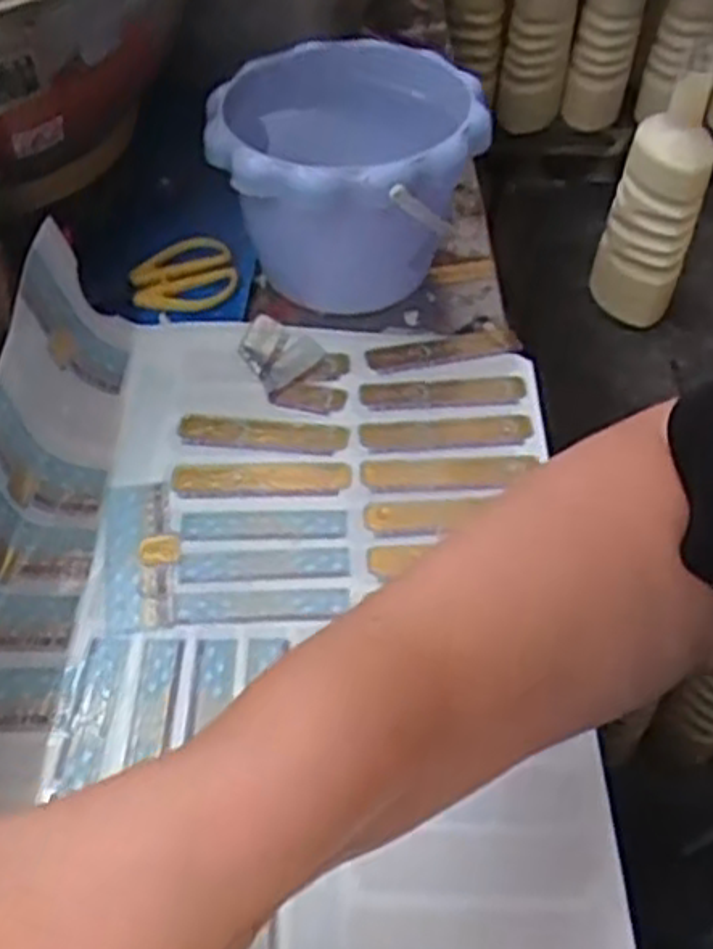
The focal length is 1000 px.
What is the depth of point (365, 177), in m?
0.532
